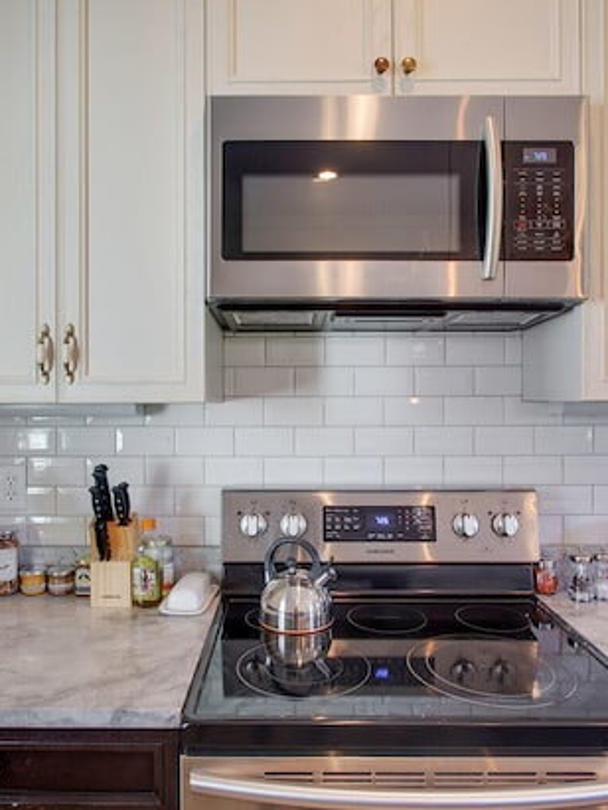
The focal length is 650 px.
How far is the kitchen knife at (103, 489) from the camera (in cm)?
161.2
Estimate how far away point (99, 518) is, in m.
1.609
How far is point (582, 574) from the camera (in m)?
1.634
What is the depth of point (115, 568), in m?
1.589
